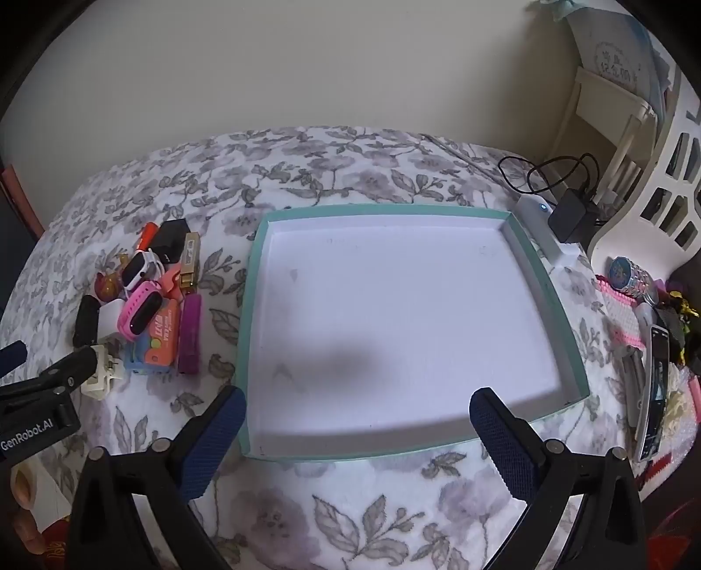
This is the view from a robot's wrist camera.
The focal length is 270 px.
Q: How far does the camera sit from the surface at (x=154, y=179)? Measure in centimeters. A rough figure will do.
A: About 37 cm.
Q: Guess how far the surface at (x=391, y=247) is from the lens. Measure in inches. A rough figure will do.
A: About 11 in.
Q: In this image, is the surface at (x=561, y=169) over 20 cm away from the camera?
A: Yes.
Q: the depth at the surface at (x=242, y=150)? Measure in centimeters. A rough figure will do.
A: About 40 cm.
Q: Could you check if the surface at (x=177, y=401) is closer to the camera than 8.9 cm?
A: No.
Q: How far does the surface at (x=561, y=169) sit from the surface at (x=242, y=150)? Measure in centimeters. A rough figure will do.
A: About 67 cm.
